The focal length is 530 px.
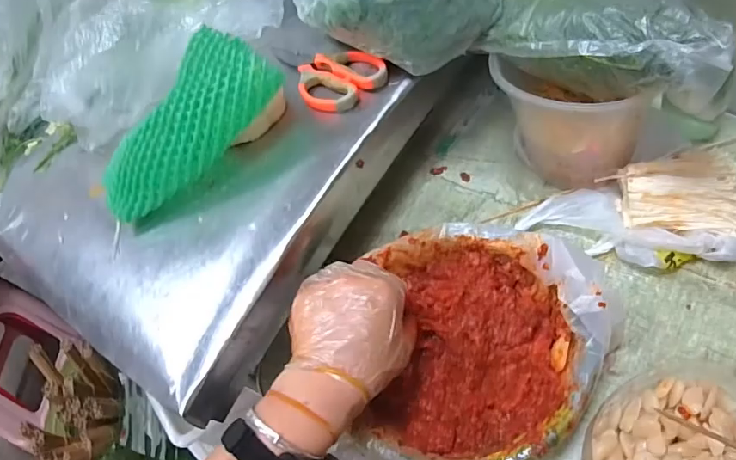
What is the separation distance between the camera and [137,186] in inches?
18.78

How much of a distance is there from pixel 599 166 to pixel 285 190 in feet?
0.97

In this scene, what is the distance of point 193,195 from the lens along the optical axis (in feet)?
1.65

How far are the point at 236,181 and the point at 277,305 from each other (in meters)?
0.13

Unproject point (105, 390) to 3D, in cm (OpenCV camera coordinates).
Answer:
(-52.7, 29.0, 91.8)

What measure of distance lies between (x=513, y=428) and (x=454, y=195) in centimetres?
26.3

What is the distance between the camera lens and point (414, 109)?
0.54m

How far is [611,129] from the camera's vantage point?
448 millimetres

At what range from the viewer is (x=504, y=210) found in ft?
1.75

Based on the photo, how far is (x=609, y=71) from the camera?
39.7 centimetres

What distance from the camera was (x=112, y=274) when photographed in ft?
1.56

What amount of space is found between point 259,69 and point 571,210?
0.33 meters

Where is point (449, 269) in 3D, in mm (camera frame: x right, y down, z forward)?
(71, 34, 456)

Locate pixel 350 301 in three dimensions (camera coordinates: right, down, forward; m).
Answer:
(-0.012, 0.049, 0.366)

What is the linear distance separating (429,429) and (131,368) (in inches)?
10.20

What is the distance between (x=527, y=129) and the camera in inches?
19.91

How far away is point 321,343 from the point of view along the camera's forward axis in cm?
34.7
